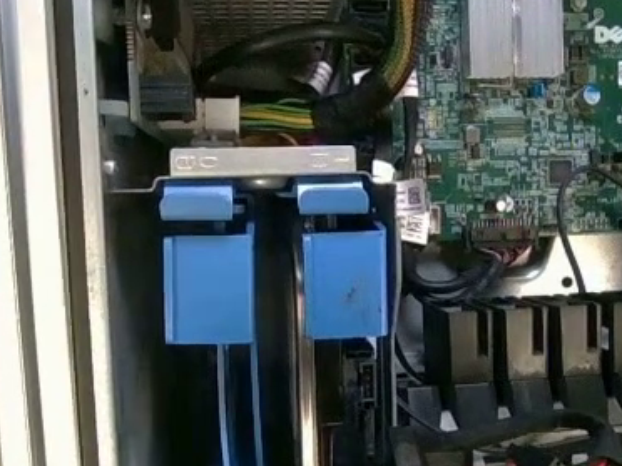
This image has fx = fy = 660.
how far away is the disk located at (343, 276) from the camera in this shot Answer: 16.1 cm
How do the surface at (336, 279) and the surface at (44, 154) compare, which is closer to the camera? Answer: The surface at (336, 279)
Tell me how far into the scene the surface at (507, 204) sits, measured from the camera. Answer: 30.5 cm
